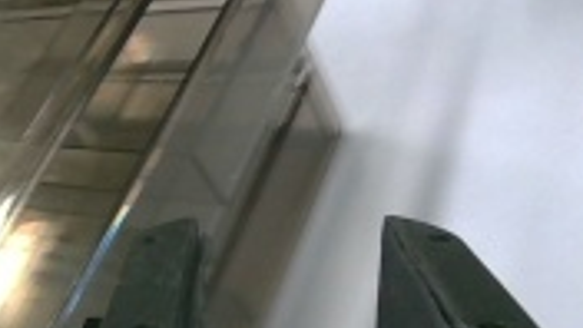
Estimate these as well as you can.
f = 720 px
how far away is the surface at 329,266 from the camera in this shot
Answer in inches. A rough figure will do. 9
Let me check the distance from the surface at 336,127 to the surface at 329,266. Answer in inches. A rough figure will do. 2
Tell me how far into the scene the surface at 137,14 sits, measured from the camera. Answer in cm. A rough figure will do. 17
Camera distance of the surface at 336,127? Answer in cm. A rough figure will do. 26
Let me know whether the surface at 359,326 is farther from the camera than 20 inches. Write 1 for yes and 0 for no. 0
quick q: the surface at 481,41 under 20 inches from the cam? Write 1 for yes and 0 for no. 1
